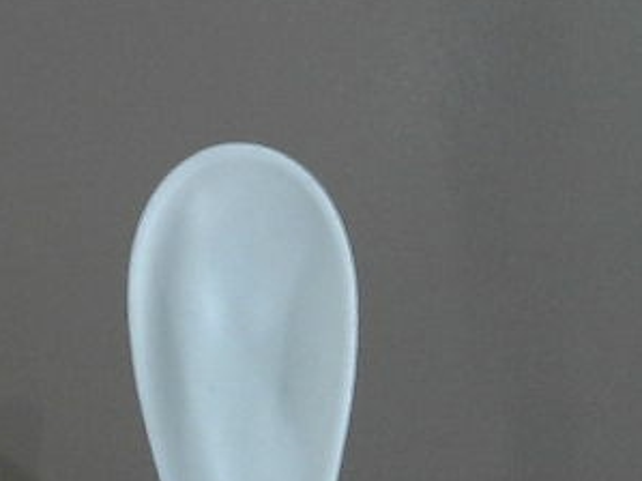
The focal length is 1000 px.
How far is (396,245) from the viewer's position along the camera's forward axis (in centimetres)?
29.9

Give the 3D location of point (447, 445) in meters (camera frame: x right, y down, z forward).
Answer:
(0.035, 0.058, 0.292)

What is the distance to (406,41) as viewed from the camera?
31.2 cm

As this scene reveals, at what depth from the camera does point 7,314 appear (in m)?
0.26

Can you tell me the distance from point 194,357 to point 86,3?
0.15 m

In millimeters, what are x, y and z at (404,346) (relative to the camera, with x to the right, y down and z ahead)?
(24, 30, 294)

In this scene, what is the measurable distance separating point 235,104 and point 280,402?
14.3 centimetres

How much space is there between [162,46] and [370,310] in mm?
98

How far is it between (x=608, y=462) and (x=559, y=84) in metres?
0.12

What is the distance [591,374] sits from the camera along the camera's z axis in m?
0.31

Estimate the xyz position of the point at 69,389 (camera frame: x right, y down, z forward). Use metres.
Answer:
(-0.067, 0.040, 0.263)

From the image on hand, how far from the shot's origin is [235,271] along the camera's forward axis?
176 millimetres

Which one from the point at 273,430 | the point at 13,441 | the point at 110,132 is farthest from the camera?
the point at 110,132

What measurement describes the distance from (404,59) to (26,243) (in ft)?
0.42

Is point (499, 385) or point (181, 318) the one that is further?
point (499, 385)

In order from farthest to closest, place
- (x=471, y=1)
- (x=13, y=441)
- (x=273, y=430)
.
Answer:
(x=471, y=1)
(x=13, y=441)
(x=273, y=430)

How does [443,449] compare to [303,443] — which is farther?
[443,449]

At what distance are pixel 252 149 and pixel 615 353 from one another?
154mm

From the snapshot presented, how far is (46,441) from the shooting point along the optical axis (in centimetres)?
25.9

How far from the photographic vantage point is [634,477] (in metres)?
0.31

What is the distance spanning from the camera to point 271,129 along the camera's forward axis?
294 mm

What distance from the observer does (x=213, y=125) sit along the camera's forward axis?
11.36 inches

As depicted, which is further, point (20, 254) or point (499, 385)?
point (499, 385)
